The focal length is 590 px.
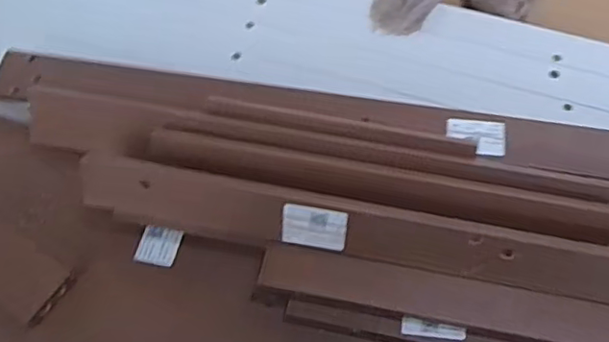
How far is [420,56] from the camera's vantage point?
724 millimetres

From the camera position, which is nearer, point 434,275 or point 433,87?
point 434,275

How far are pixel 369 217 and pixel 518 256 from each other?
142mm

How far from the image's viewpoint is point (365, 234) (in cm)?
56.2

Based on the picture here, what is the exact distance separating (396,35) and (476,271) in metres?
0.326

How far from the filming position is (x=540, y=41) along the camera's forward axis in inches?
28.00

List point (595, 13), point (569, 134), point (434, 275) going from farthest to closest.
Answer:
1. point (595, 13)
2. point (569, 134)
3. point (434, 275)

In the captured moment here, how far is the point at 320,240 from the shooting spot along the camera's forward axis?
0.568 meters

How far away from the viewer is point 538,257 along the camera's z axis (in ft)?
1.728

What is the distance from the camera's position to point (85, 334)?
0.602m

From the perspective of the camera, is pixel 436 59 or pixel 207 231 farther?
pixel 436 59

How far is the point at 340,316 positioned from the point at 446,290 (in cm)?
10.6

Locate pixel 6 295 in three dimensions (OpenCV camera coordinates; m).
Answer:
(-0.295, 0.124, 0.613)

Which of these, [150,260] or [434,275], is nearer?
[434,275]

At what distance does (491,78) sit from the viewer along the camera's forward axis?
707mm

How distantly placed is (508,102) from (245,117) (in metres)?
0.312

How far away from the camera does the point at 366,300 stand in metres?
0.571

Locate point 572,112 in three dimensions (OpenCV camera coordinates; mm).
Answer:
(310, -67, 667)

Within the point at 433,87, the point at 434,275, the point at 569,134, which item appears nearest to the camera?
the point at 434,275

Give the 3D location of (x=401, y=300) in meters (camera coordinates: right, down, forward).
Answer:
(0.093, 0.124, 0.562)

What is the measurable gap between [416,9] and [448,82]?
10.5 centimetres

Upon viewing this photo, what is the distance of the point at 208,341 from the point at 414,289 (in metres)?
0.216

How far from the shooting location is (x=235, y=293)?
2.023 ft
